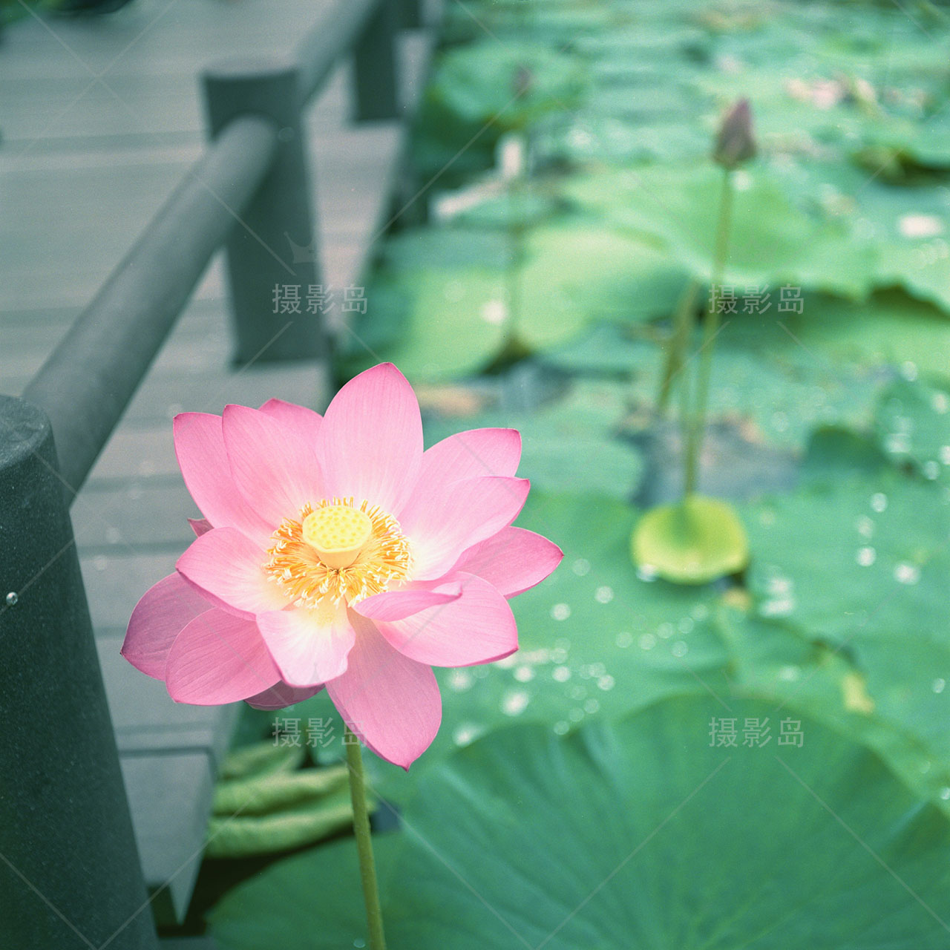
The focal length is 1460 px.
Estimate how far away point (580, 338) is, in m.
1.598
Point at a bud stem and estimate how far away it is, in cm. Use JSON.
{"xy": [709, 336], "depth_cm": 131.8}
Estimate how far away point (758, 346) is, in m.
1.586
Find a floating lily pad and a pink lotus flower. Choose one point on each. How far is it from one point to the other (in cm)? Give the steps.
Floating lily pad: at (481, 291), depth ≈ 165.3 cm
Pink lotus flower: at (342, 562), depth ≈ 65.0 cm
Gap across the image ≈ 25.5 cm
Depth gap = 165.3 - 65.0 = 100.3 cm
Straight-line distance = √(gap across the image² + depth gap²) = √(25.5² + 100.3²) = 103.5 cm
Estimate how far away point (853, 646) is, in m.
1.103
